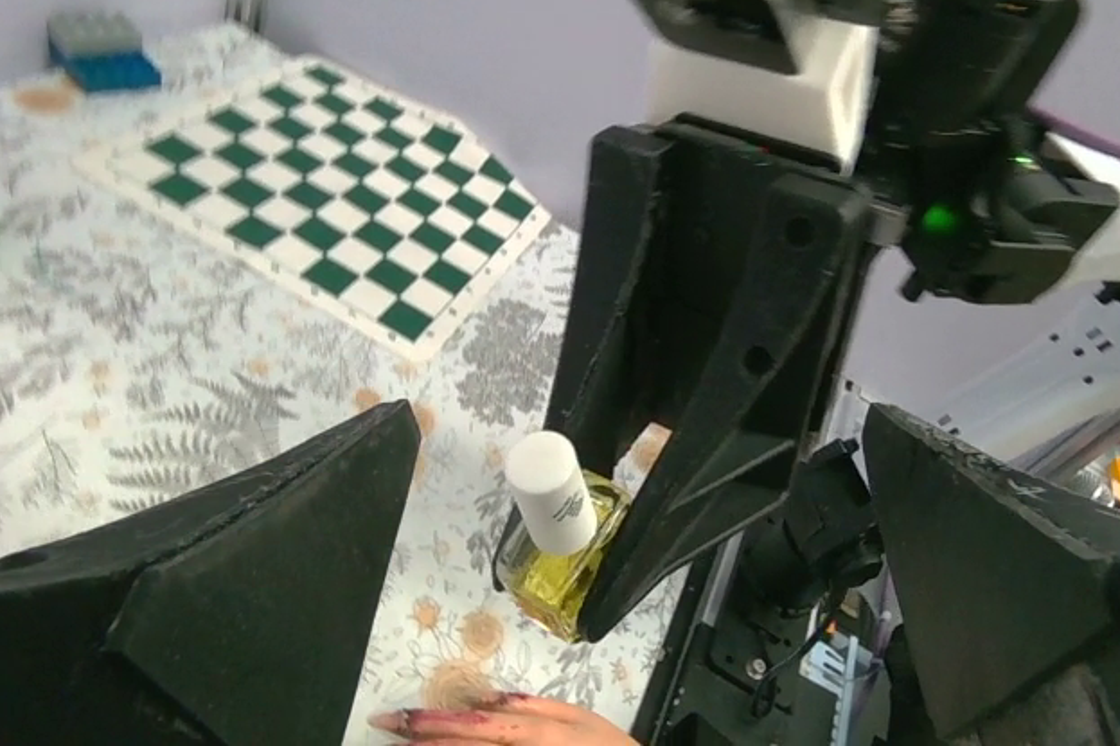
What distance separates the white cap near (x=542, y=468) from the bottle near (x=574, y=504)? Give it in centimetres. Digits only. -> 1.3
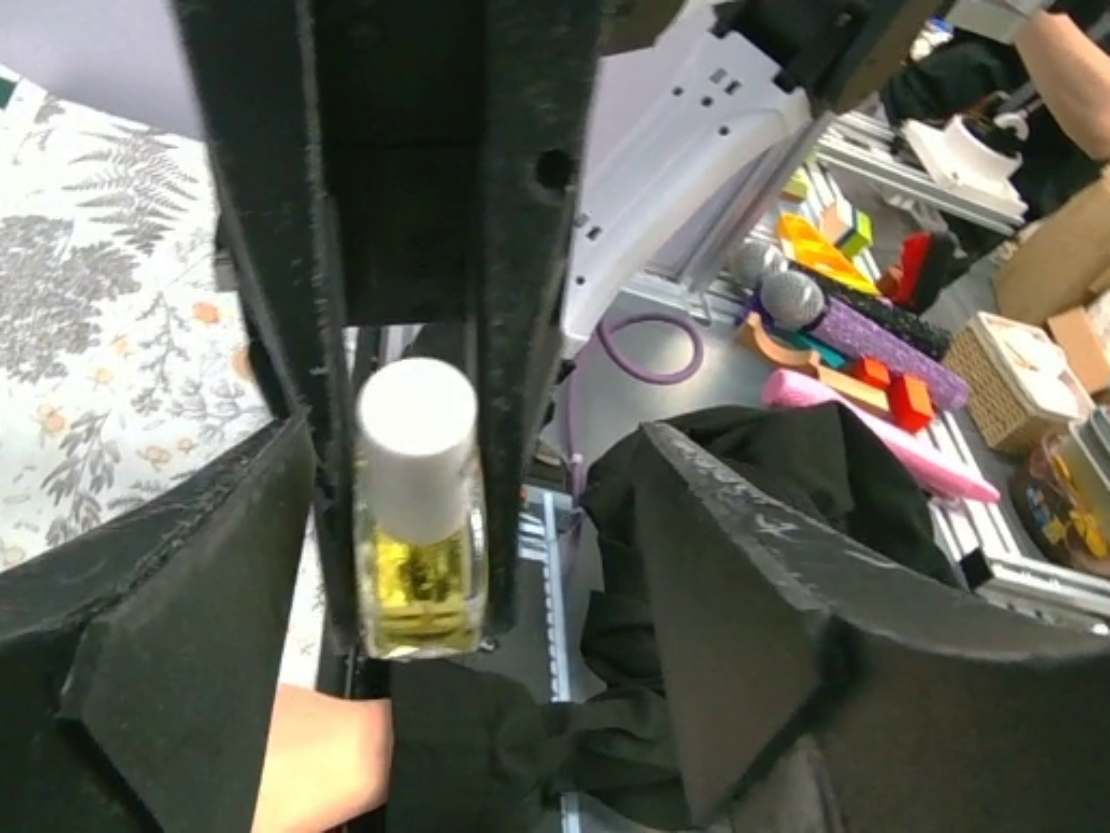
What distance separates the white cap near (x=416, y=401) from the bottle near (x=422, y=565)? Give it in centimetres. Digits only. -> 3.3
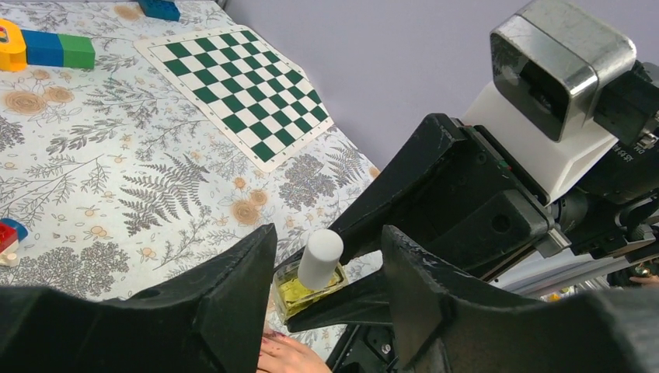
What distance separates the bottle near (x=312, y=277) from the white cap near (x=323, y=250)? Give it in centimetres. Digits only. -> 1.8
